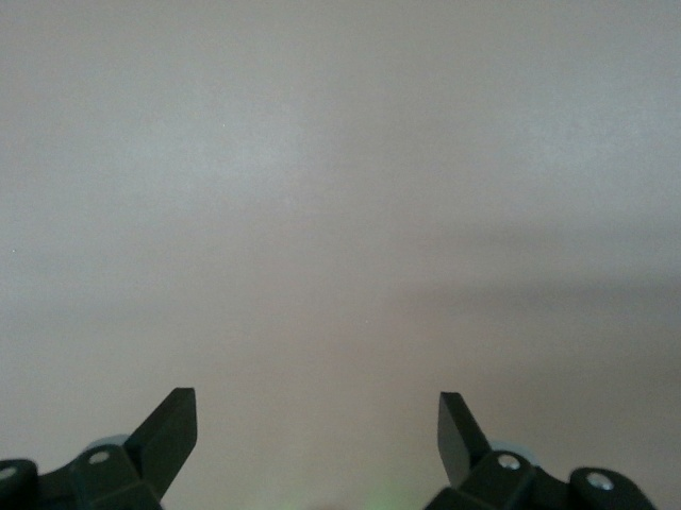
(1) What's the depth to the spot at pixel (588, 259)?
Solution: 580 millimetres
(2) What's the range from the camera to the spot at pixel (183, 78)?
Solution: 573 millimetres
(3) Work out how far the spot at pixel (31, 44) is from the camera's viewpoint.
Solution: 577 millimetres
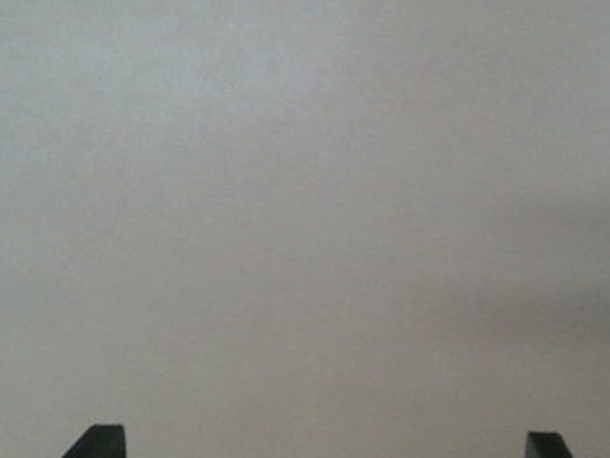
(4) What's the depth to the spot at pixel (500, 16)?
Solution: 565 millimetres
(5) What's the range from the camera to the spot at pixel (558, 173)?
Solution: 577 millimetres
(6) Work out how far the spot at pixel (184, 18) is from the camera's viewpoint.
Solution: 606 millimetres
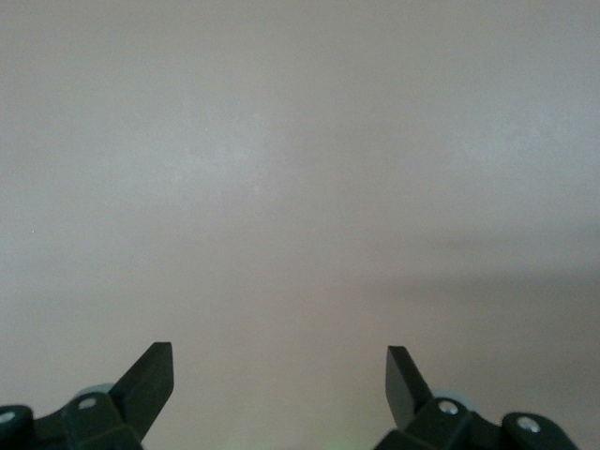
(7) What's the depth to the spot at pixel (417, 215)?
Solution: 632 millimetres
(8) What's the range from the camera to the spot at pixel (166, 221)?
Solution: 663 millimetres
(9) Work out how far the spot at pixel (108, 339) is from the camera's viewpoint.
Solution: 693 millimetres
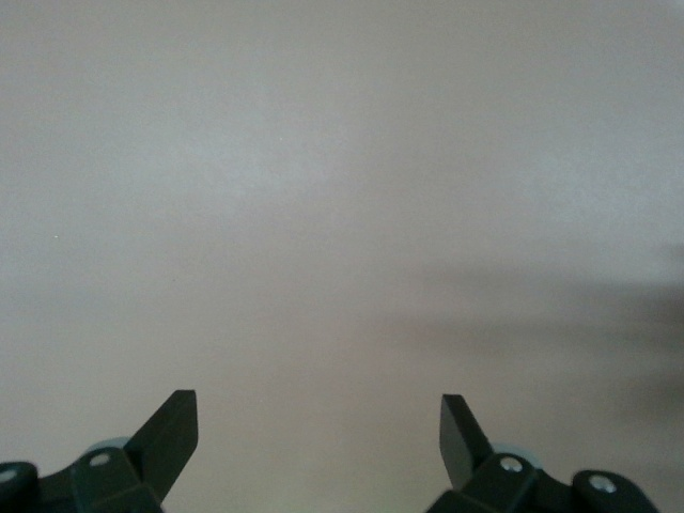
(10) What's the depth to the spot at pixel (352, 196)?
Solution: 613 millimetres
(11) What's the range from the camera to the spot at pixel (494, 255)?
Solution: 611 millimetres
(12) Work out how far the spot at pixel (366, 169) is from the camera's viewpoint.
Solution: 607 millimetres
